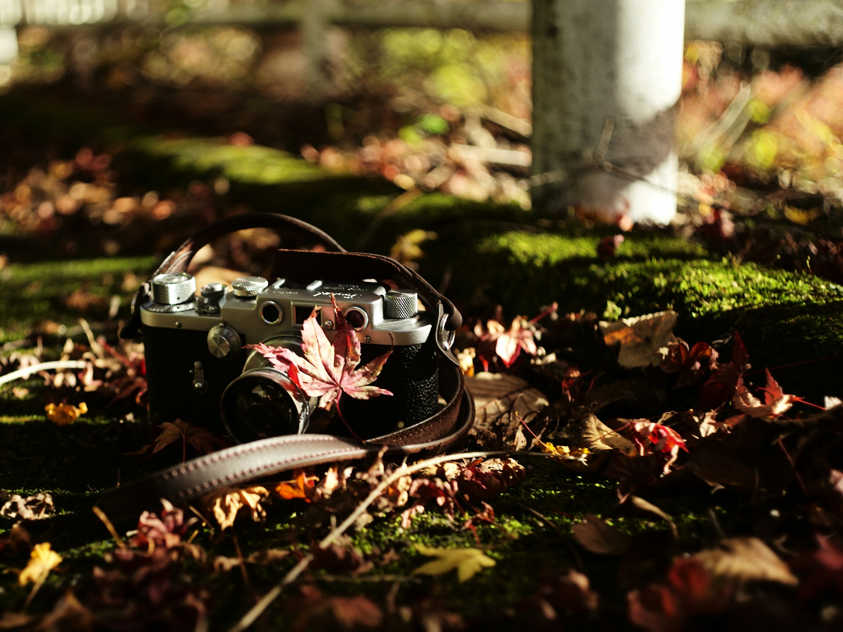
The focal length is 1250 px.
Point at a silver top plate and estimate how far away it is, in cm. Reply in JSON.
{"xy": [294, 312], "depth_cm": 54.7}
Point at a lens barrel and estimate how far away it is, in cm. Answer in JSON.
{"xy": [263, 403], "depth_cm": 56.1}
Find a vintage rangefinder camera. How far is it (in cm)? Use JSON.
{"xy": [278, 316], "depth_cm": 55.1}
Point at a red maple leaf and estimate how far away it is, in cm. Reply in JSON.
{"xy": [328, 364], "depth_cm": 54.1}
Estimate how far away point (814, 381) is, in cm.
57.4
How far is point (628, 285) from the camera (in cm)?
68.5
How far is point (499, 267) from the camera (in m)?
0.75
